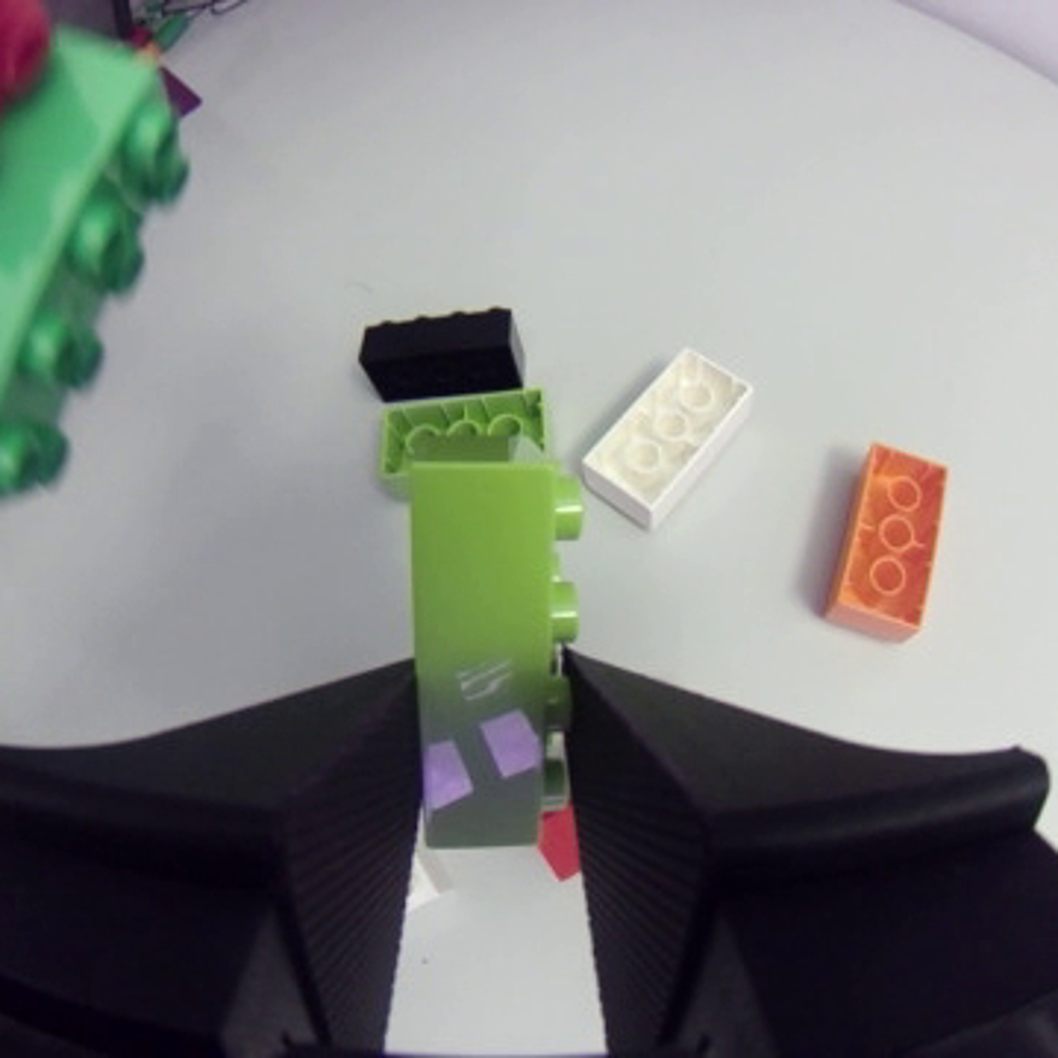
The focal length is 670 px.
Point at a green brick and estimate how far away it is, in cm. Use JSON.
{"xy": [33, 280], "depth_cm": 6.1}
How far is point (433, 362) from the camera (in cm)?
26.8
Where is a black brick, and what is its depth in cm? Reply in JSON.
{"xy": [448, 351], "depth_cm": 25.7}
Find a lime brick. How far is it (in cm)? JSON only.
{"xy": [483, 574], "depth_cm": 10.5}
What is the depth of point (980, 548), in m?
0.206
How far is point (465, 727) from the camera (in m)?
0.109
